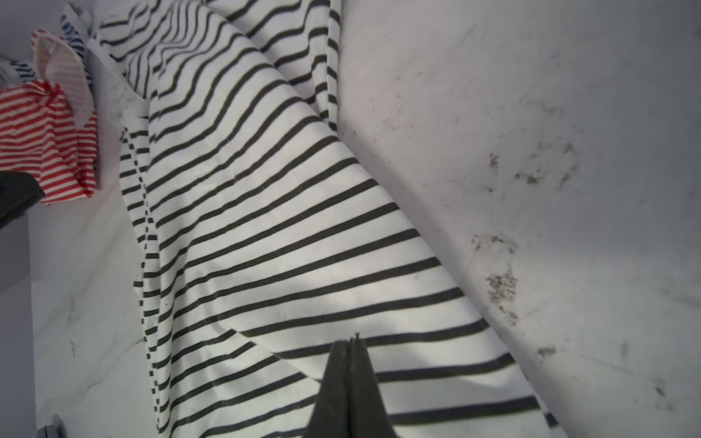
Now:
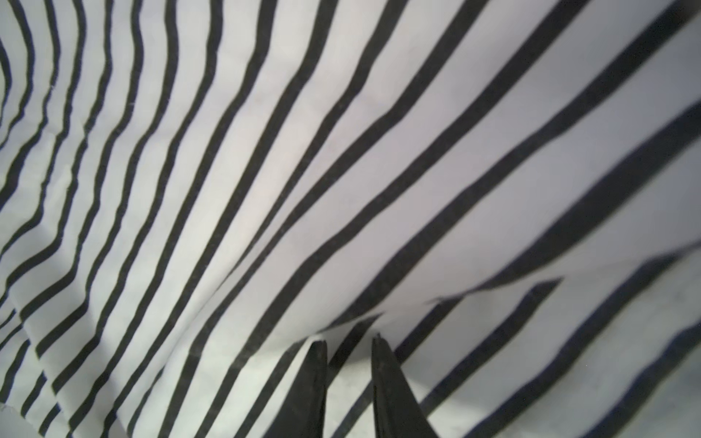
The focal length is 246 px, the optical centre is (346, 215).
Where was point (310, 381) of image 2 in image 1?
on the gripper
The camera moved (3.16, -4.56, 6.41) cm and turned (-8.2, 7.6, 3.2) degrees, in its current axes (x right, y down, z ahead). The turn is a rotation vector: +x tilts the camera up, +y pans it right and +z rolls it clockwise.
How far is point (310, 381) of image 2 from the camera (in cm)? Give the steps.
Match in image 1: it moves with the camera, so can't triangulate
Estimated depth ≈ 7.2 cm
